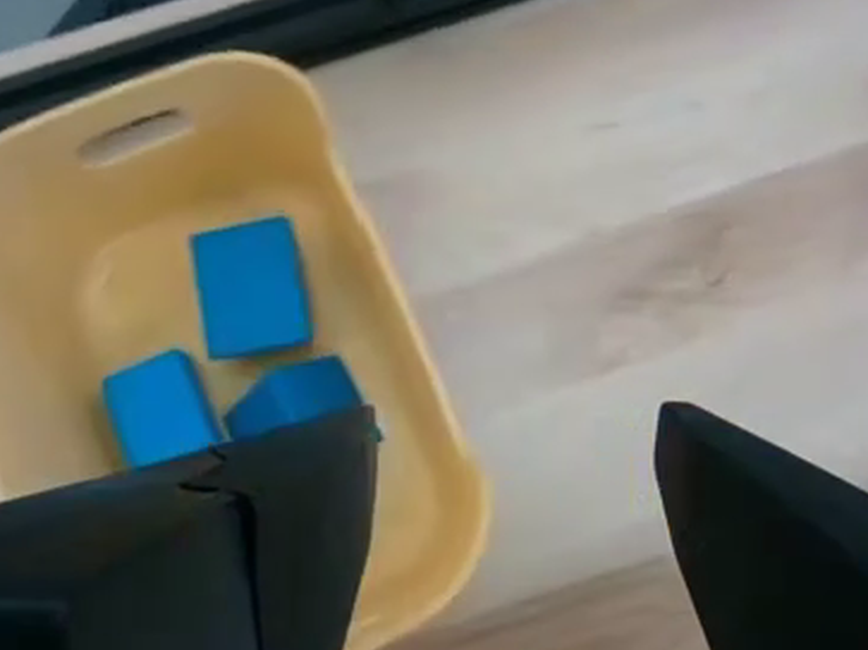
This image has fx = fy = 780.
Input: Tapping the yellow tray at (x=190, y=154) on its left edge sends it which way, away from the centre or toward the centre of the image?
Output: toward the centre
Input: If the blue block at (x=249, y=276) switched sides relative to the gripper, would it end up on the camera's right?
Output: yes
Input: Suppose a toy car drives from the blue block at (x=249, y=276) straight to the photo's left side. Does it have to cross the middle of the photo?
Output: no
